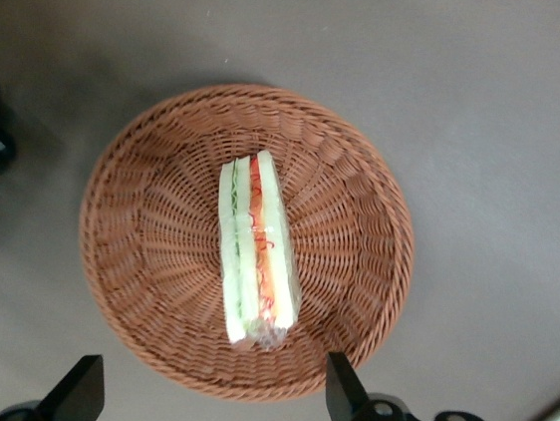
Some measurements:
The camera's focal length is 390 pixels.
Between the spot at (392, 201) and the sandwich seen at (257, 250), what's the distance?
Roughly 11.6 centimeters.
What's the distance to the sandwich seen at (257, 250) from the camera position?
Roughly 28.3 centimeters.
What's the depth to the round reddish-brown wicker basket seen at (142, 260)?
Roughly 39.3 centimeters.
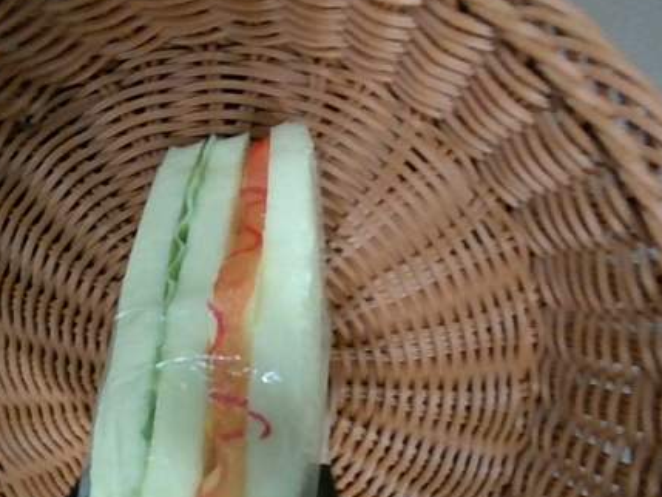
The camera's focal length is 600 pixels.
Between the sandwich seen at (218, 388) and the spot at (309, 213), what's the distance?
Roughly 5.1 centimeters.
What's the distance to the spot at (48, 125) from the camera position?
Roughly 19.4 centimeters.
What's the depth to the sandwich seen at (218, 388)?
Roughly 13.1 centimeters.
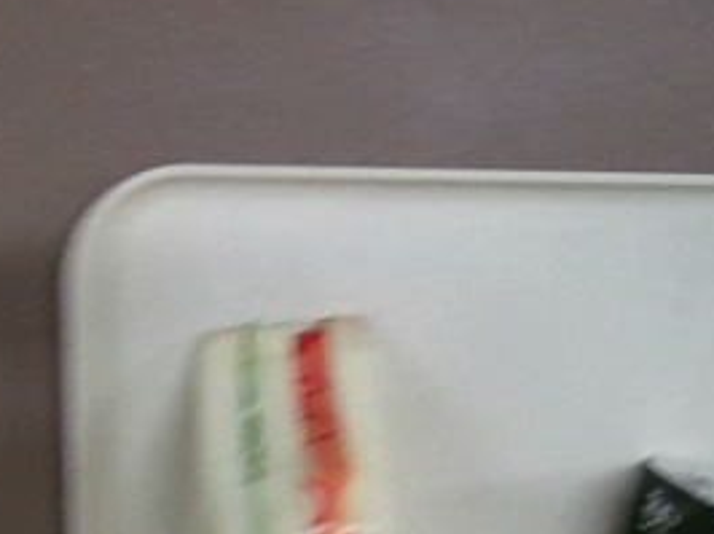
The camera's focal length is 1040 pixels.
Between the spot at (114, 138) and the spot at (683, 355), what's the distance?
Roughly 19.1 centimeters.
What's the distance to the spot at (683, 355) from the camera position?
Roughly 34.7 centimeters.
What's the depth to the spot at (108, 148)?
Roughly 30.9 centimeters.
